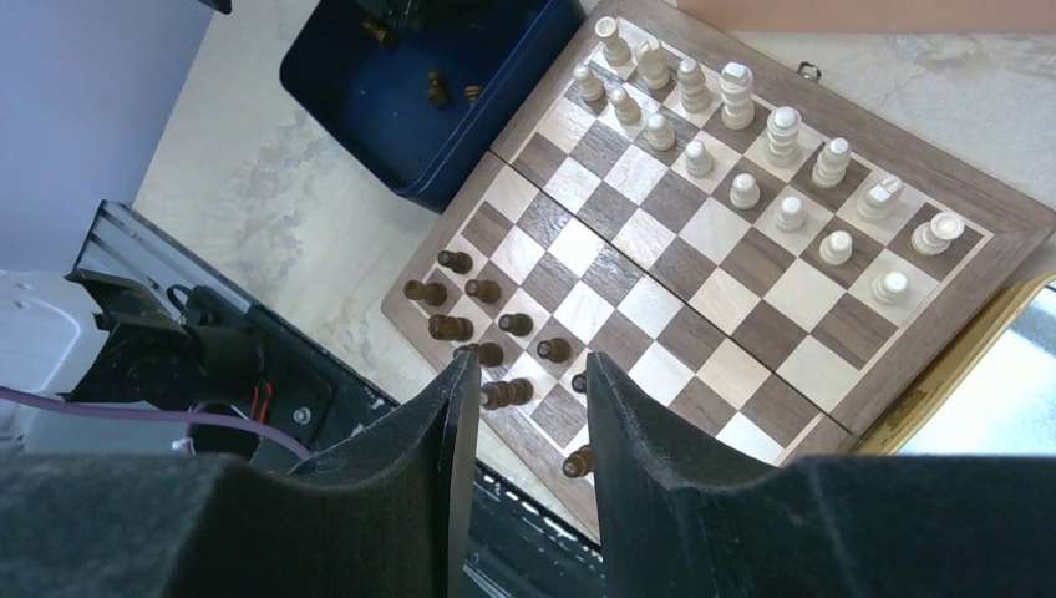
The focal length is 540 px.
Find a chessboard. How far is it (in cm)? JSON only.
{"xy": [763, 345], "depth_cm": 30.1}
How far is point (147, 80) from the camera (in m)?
0.564
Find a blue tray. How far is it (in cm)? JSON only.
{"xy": [358, 81], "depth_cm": 46.8}
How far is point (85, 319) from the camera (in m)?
0.321
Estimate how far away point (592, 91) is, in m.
0.348
